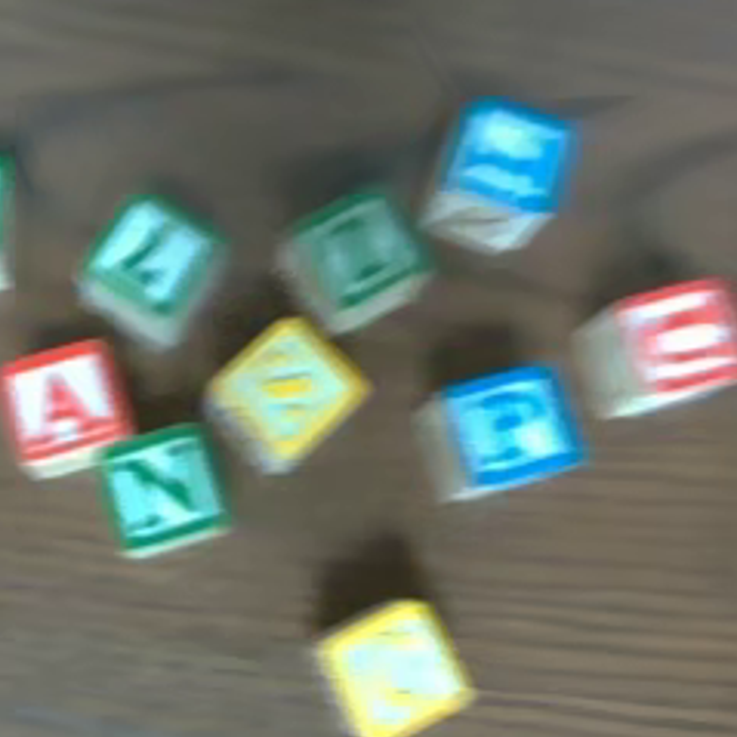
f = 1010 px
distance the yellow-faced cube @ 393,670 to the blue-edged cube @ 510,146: 0.16 m.
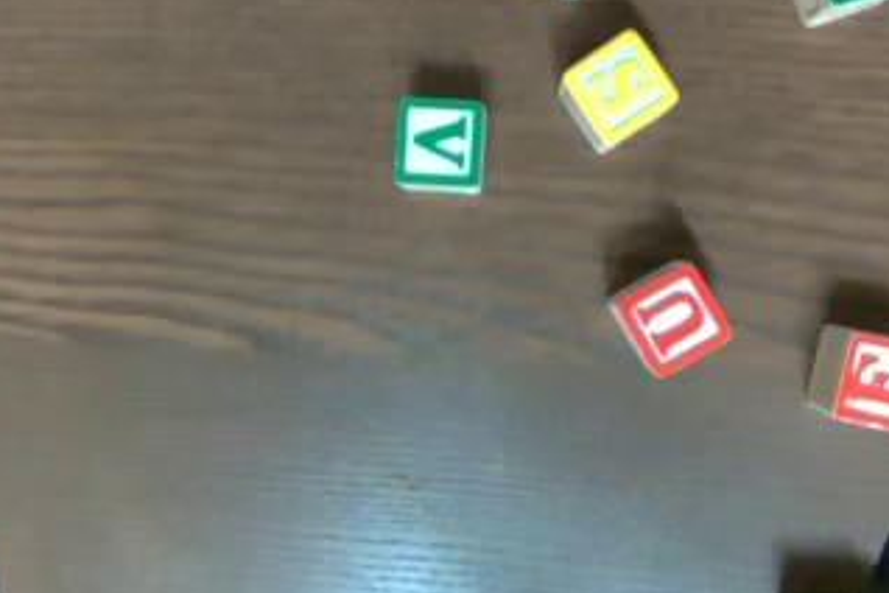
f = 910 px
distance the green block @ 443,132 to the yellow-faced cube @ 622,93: 0.06 m.
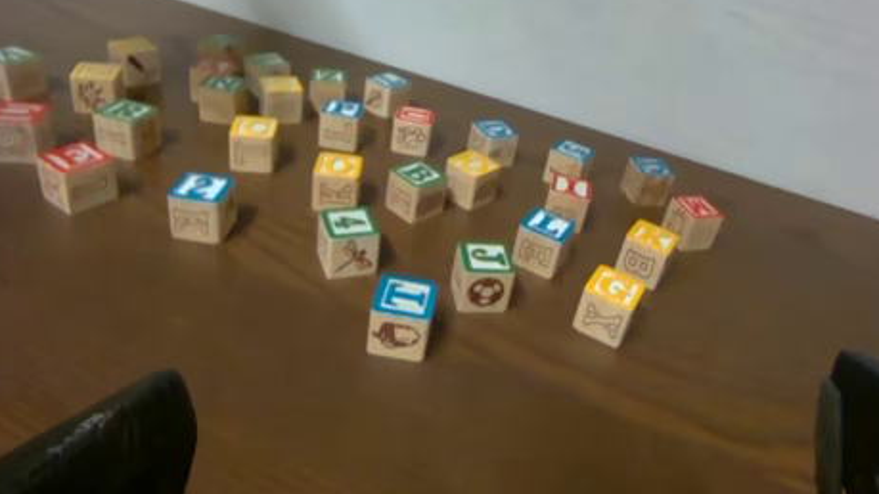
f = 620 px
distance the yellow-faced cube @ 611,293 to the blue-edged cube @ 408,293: 0.12 m.
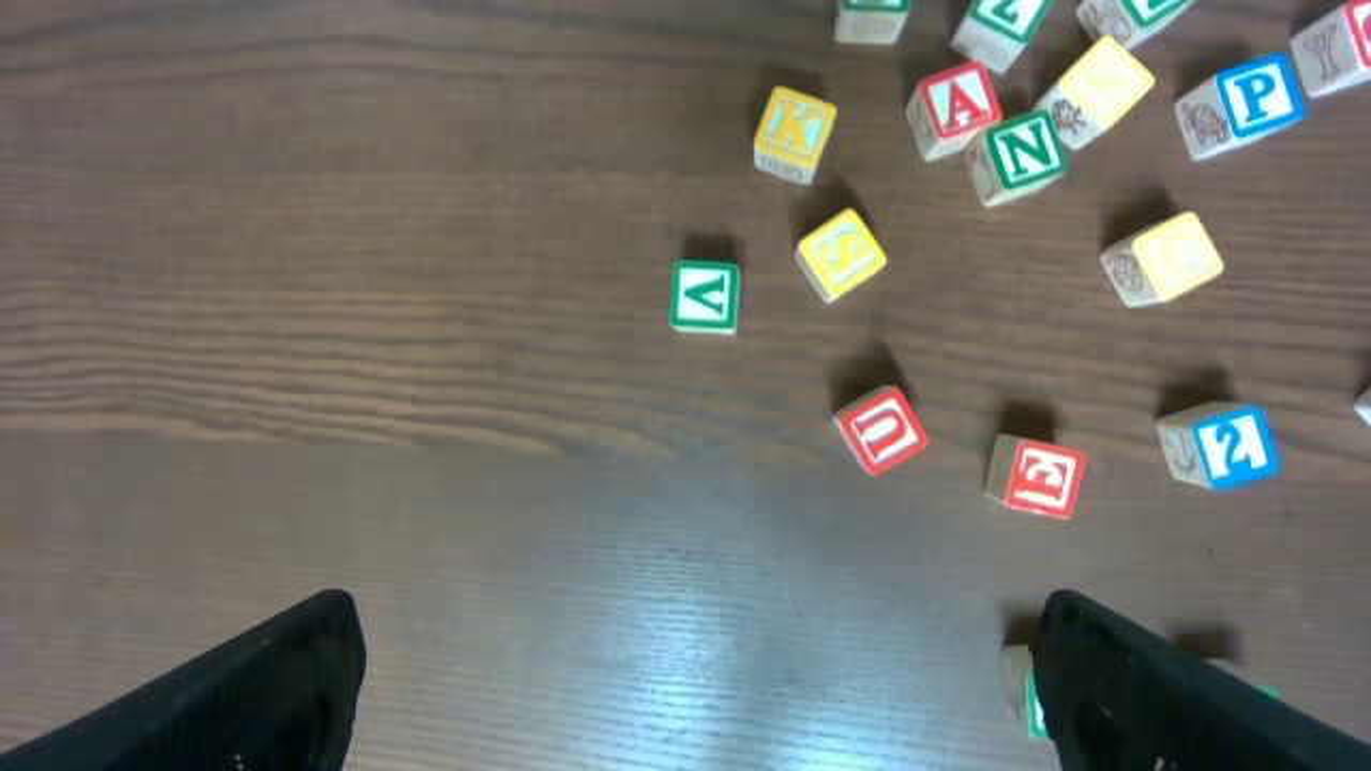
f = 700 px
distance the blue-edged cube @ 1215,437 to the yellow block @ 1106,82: 0.16 m.
